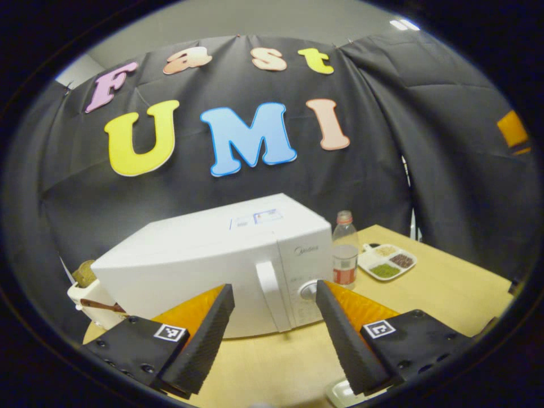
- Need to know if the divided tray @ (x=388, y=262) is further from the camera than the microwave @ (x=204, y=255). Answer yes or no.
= Yes
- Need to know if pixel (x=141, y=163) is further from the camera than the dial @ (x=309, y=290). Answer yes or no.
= Yes
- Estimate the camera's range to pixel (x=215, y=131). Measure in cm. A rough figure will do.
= 64
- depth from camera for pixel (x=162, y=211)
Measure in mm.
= 593
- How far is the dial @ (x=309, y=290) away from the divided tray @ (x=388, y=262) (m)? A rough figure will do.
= 0.34
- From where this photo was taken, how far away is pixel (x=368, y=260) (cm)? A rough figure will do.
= 47
